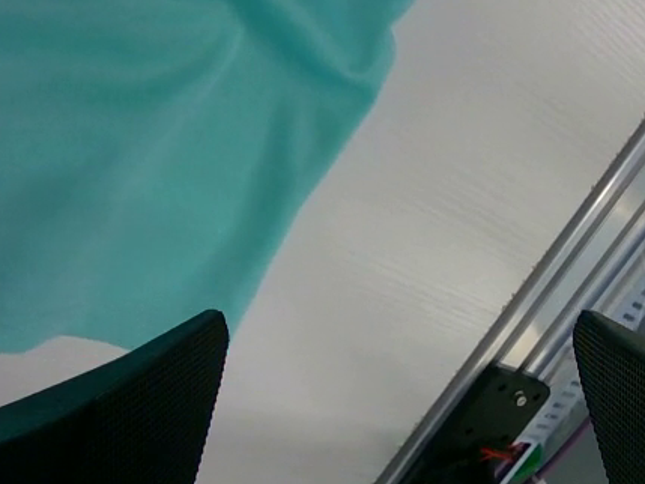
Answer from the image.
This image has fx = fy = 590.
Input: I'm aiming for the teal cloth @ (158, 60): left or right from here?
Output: left
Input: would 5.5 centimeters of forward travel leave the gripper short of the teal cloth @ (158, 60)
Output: yes
